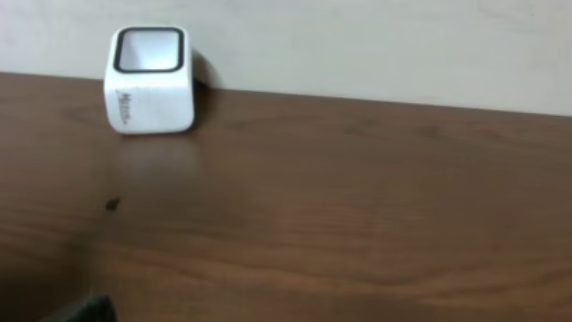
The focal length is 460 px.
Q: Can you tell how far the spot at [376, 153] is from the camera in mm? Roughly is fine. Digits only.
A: 482
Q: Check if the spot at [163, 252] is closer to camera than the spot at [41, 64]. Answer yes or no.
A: Yes.
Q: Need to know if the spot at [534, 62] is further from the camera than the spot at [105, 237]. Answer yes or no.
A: Yes.
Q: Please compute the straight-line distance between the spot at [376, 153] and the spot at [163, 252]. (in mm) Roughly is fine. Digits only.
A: 239
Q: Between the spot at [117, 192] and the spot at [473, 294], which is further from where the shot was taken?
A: spot at [117, 192]
